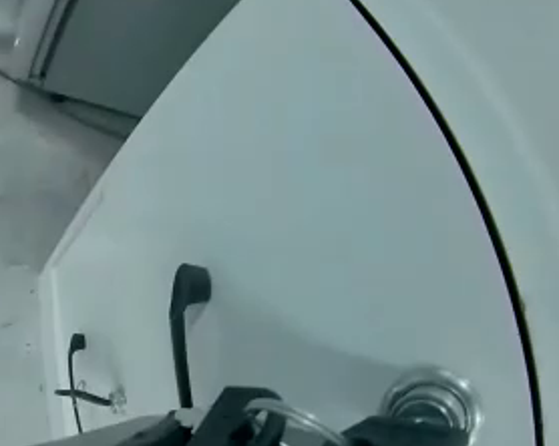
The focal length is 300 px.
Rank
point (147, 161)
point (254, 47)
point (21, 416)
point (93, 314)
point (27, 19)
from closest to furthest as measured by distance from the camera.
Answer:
point (254, 47) < point (147, 161) < point (93, 314) < point (21, 416) < point (27, 19)

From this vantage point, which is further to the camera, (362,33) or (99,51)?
(99,51)

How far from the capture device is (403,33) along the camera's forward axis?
0.080 meters

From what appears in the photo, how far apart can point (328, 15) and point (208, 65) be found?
64 millimetres

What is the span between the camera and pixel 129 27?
408 mm

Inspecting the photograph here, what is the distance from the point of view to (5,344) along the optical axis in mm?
259

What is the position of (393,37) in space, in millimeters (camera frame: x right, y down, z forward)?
(34, -53, 83)

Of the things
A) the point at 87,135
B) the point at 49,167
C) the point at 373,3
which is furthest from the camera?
the point at 87,135

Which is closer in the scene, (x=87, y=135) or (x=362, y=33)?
(x=362, y=33)

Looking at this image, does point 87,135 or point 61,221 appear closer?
point 61,221

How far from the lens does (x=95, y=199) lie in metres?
0.209

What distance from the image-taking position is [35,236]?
1.155ft

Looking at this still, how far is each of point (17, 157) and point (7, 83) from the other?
17.6cm

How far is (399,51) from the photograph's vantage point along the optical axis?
8.2 cm

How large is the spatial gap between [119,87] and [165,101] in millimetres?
462

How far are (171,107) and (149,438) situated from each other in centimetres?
15.5

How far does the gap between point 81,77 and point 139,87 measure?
114 millimetres

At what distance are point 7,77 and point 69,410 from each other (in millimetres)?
591

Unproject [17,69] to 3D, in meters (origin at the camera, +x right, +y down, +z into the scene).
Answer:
(-0.405, -0.273, 0.355)

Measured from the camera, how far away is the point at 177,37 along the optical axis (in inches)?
18.29

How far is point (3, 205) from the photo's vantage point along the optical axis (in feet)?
1.073

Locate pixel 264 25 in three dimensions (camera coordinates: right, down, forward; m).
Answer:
(-0.003, -0.082, 0.118)

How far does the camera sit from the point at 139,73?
499 millimetres
